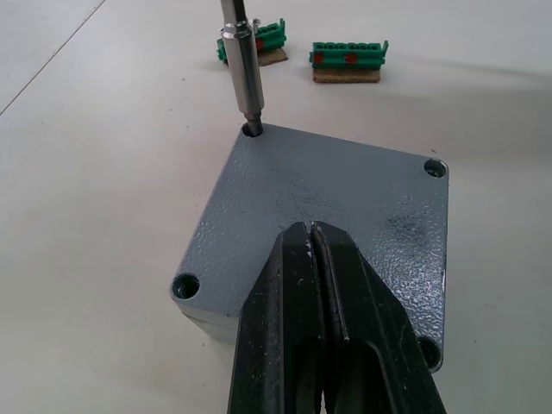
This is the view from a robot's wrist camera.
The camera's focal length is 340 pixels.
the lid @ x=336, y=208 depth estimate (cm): 11.0
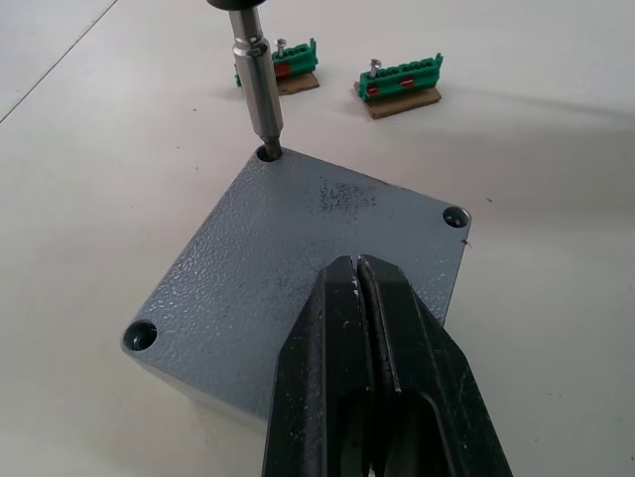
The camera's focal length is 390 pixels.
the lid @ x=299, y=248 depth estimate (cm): 11.0
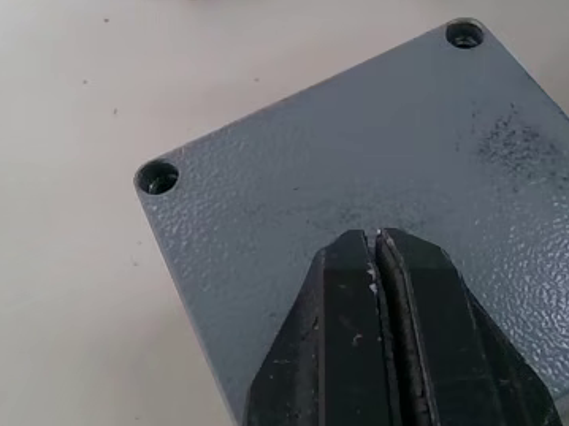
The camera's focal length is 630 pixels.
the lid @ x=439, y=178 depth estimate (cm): 11.3
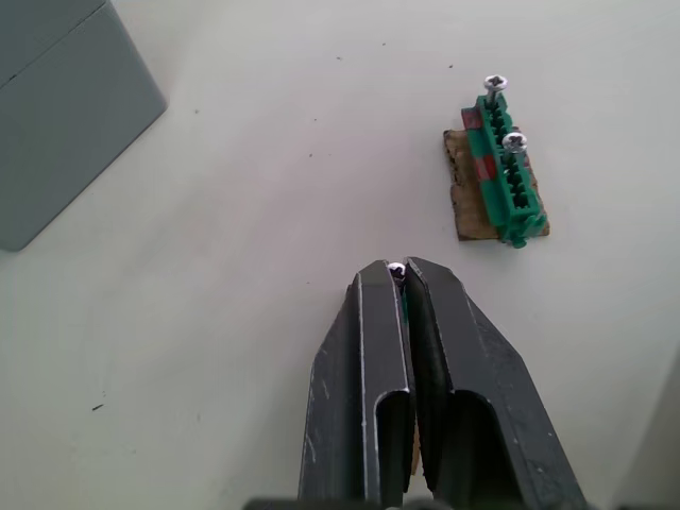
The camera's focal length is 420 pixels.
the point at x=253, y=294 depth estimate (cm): 12.4
